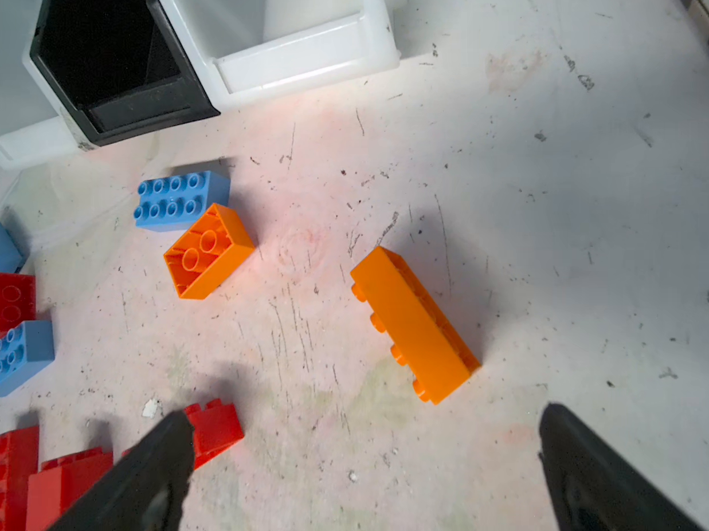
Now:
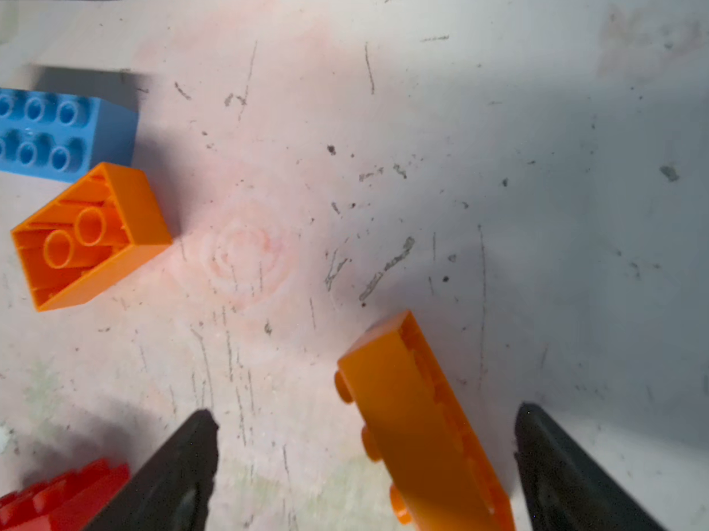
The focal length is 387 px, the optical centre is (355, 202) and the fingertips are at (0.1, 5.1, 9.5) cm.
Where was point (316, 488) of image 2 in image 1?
[356, 390]
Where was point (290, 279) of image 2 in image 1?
[327, 256]
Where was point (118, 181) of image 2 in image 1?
[223, 212]
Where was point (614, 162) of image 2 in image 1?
[507, 139]
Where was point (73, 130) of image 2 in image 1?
[196, 191]
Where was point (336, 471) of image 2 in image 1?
[368, 375]
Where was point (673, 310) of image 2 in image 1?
[559, 216]
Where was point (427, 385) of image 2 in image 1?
[410, 287]
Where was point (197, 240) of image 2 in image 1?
[269, 245]
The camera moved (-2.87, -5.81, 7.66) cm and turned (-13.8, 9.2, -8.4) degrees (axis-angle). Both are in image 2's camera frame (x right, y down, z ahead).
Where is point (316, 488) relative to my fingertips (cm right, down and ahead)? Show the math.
Same point in image 1: (356, 390)
Lens distortion: small
Without the rotation = (356, 390) rotated by (13.8, -9.2, 8.4) degrees = (276, 281)
Parallax in y = 281 - 488 = -207 px
Pixels from centre = 281 - 202 = 79 px
Depth = (focal length · move down - pixels from centre · move ahead) / parallax = (387 · (-5.81) - 79 · 7.66) / (-207) = (-2248.47 - 605.14) / (-207) = -2853.61 / (-207) = 13.8 cm
Right of the camera ≈ -1.4 cm
Down from the camera ≈ 9.5 cm
From the fingertips = (right, down, depth) - fingertips = (-1.4, 9.5, 13.8) - (0.1, 5.1, 9.5) = (-1.5, 4.4, 4.3) cm
If I closed now, would that point be between the fingertips? no
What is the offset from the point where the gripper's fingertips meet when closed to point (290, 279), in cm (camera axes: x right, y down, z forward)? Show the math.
Same point in image 1: (327, 256)
Lens distortion: small
Without the rotation = (327, 256) rotated by (13.8, -9.2, 8.4) degrees = (262, 153)
Parallax in y = 153 - 279 = -126 px
Pixels from centre = 153 - 202 = -49 px
Depth = (focal length · move down - pixels from centre · move ahead) / parallax = (387 · (-5.81) - (-49) · 7.66) / (-126) = (-2248.47 - (-375.34)) / (-126) = -1873.13 / (-126) = 14.9 cm
Right of the camera ≈ -2.5 cm
Down from the camera ≈ 2.8 cm
From the fingertips = (right, down, depth) - fingertips = (-2.5, 2.8, 14.9) - (0.1, 5.1, 9.5) = (-2.6, -2.3, 5.4) cm
If I closed now, would that point be between the fingertips? no
